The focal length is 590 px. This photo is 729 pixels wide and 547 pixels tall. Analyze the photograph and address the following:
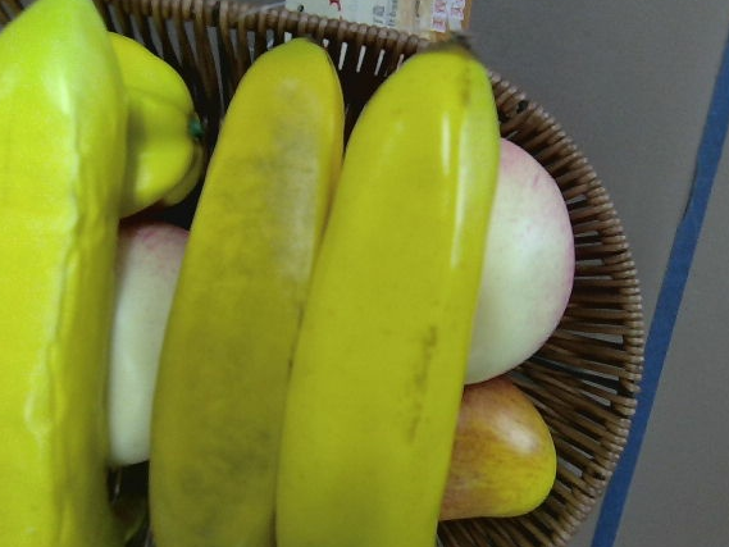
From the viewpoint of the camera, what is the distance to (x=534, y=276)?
169mm

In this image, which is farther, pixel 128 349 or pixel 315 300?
pixel 128 349

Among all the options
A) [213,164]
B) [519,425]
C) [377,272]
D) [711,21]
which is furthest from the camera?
[711,21]

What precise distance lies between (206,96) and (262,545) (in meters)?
0.15

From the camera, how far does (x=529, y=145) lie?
8.05 inches

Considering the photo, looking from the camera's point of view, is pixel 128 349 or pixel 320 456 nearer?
pixel 320 456

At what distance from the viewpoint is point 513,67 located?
23.9 centimetres

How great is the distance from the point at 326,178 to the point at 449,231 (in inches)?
1.55

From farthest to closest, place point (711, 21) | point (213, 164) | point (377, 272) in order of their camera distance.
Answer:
point (711, 21)
point (213, 164)
point (377, 272)

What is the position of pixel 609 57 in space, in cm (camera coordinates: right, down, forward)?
(10.0, -8.8, 23.9)

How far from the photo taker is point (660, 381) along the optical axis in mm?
262

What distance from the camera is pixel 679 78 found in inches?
9.48

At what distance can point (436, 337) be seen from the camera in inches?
5.05

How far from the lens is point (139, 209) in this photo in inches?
7.08

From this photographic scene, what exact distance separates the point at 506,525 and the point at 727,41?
21.4 cm

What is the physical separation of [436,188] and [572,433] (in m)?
0.14

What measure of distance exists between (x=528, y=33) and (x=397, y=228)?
151 millimetres

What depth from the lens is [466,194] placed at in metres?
0.13

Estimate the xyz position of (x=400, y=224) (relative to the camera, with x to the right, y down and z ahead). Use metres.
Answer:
(0.008, -0.011, 0.128)

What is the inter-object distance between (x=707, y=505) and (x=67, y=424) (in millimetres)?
272

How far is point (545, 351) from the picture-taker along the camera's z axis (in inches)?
9.22

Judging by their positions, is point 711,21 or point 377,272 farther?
point 711,21

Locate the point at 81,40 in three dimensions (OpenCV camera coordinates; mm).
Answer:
(-68, -56, 143)
